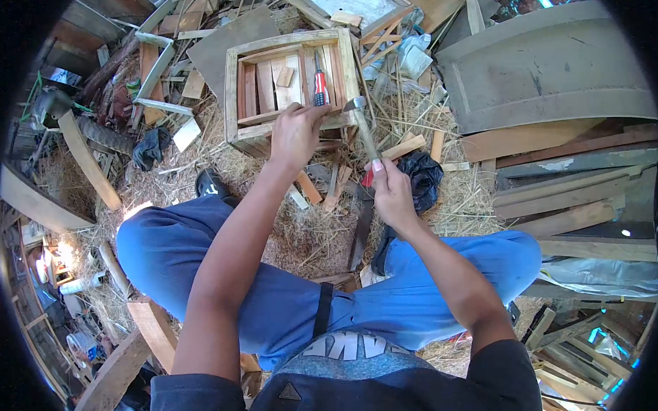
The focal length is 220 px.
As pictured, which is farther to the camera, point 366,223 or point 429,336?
point 366,223

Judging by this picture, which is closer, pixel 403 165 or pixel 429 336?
pixel 429 336

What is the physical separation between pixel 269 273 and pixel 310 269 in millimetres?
360

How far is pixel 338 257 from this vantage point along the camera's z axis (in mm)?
731

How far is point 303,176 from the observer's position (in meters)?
0.660

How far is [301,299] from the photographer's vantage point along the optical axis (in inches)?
15.23

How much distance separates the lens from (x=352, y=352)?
0.822 feet

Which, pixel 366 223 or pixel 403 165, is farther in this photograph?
pixel 366 223

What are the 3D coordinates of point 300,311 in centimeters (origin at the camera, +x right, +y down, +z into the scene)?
(-5.4, 19.7, 37.6)

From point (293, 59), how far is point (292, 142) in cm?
26.8

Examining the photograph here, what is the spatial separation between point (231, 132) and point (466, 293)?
523mm

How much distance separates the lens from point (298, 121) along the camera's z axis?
0.316m

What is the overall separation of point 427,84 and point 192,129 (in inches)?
35.12

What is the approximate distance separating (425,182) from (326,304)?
48.0cm

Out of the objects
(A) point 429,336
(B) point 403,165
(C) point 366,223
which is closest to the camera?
(A) point 429,336

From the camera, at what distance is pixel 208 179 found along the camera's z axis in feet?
2.122

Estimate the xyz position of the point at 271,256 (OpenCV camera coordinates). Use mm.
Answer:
(-200, 177, 730)

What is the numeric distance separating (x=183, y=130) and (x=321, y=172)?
1.887 ft

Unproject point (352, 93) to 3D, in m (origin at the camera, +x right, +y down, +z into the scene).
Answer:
(0.045, -0.225, 0.396)

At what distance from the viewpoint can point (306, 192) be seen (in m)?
0.672

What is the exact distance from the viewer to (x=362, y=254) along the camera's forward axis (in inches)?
28.01

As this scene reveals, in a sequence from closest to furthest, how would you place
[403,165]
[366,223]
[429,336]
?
[429,336] → [403,165] → [366,223]

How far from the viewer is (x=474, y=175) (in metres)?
0.681
